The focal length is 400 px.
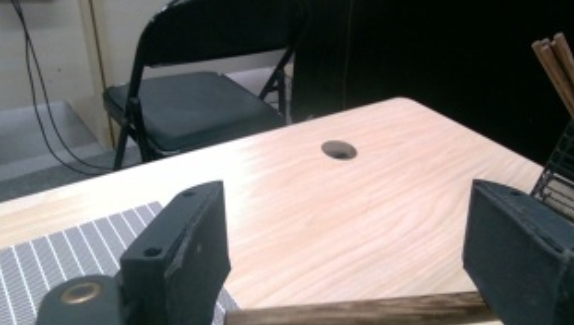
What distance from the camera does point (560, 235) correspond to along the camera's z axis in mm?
71

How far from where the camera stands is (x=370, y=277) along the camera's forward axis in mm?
361

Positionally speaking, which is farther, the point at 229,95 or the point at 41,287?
the point at 229,95

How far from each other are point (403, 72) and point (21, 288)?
1.385 metres

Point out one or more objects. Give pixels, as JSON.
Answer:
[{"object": "dark brown chopstick", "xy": [360, 318]}]

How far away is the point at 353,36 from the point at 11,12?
1130mm

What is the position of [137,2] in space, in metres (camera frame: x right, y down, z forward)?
(-0.506, -0.542, 1.413)

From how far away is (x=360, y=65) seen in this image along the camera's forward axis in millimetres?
1624

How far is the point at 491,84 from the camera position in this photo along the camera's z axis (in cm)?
121.0

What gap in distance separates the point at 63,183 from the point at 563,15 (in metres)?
1.643

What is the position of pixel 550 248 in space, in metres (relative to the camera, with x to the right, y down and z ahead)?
(0.048, 0.015, 0.068)

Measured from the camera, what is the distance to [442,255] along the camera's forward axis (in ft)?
1.292

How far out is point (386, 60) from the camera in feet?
4.968

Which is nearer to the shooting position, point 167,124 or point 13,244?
point 13,244

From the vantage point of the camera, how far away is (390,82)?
1.529 meters

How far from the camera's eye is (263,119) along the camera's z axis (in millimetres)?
1111

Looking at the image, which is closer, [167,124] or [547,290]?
[547,290]

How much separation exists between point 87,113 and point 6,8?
0.541 meters
